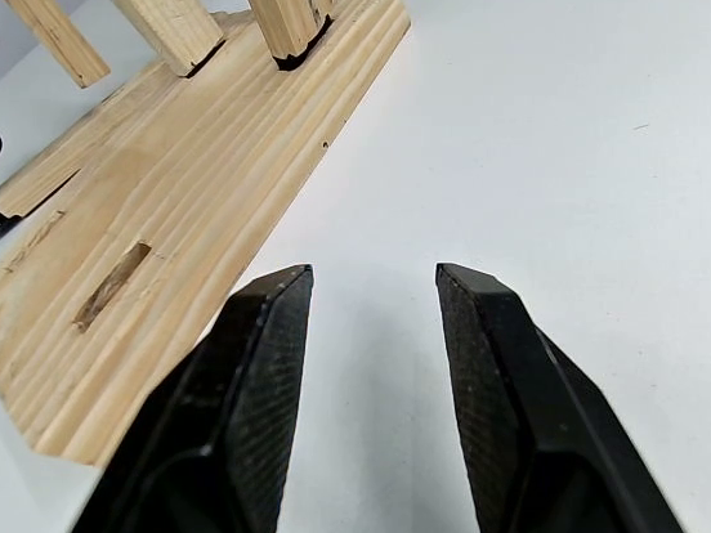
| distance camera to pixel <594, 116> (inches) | 5.8 |
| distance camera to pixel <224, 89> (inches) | 9.5 |
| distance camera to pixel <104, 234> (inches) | 8.1 |
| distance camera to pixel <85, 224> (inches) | 8.7 |
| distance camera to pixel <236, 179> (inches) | 7.2 |
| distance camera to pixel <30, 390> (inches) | 6.3 |
